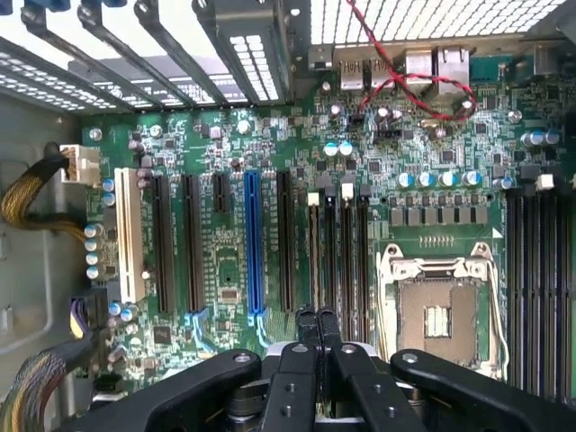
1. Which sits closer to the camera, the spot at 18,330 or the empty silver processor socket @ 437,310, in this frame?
The spot at 18,330.
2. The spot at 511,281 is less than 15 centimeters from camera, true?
No.
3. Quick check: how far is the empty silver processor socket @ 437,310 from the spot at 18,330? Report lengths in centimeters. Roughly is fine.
Roughly 25 centimeters.
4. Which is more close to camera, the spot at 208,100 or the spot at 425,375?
The spot at 425,375.
